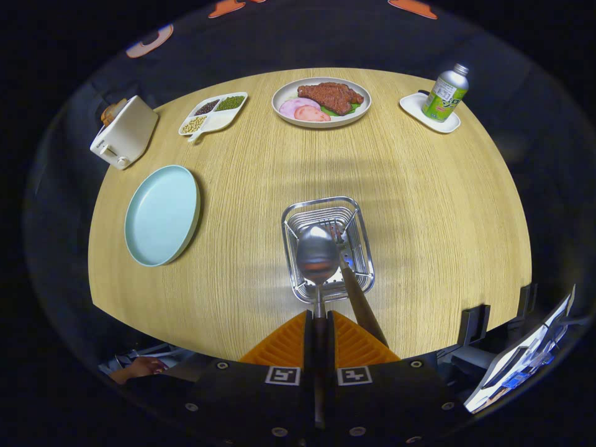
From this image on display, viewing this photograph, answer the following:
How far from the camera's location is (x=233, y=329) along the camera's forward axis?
0.269m

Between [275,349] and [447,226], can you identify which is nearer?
[275,349]

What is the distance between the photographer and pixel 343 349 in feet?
0.276

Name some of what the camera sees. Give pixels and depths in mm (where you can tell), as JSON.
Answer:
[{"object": "light blue plate", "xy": [161, 215], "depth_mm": 338}, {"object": "wire cutlery holder", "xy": [297, 218]}, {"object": "fork", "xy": [360, 297]}, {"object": "white toaster", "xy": [123, 133]}, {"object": "green bottle", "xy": [446, 92]}, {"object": "steel spoon", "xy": [317, 256], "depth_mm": 164}]

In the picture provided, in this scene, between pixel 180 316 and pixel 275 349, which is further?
pixel 180 316

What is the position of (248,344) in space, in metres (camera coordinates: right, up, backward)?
(-0.084, -0.216, -0.259)

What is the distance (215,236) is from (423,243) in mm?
328

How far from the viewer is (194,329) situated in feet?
0.916

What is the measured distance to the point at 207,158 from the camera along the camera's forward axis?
0.370 metres

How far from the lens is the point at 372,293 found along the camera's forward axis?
0.255 m

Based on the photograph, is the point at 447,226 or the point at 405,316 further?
the point at 447,226

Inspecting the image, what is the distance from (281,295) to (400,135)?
1.275 feet

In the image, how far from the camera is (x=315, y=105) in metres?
0.349

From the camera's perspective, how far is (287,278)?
0.280m

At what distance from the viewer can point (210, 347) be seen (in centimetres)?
26.6

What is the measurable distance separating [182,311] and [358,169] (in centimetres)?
41.7

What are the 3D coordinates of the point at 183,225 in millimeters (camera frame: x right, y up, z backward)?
(-204, -1, -320)

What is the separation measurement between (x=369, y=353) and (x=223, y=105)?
58.1 cm
